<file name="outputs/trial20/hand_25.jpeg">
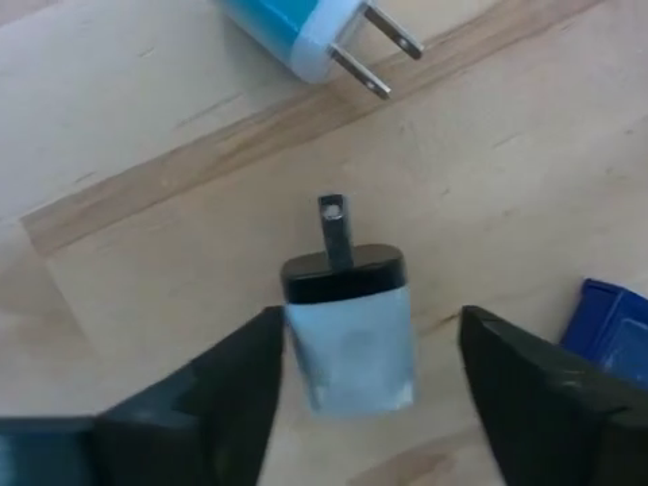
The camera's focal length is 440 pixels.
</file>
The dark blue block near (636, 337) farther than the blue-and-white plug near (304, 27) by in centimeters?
2.5 cm
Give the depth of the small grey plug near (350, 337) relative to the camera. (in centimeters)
9.5 cm
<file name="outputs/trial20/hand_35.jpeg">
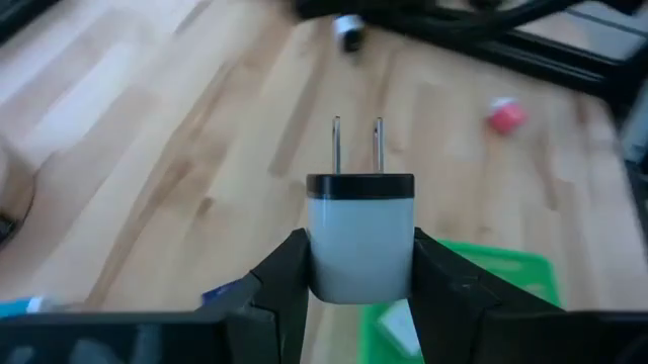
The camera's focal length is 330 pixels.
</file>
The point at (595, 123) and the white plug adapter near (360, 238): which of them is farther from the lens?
The point at (595, 123)
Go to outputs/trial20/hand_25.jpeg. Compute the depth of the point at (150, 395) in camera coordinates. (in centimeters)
6.4 cm
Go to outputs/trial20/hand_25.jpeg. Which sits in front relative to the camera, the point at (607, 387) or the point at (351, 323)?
The point at (607, 387)
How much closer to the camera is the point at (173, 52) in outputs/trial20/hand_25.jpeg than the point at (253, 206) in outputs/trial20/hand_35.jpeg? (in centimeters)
18.8 cm
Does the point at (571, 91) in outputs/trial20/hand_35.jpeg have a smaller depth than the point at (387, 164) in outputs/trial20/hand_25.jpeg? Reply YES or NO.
NO
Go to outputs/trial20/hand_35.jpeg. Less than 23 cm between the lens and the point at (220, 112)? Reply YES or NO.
NO
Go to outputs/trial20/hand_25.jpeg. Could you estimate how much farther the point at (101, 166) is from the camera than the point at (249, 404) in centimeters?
4.1 cm
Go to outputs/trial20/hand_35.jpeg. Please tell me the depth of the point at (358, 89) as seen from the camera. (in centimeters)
39.6 cm
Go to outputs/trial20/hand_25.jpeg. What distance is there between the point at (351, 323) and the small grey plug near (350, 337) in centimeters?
0.3 cm
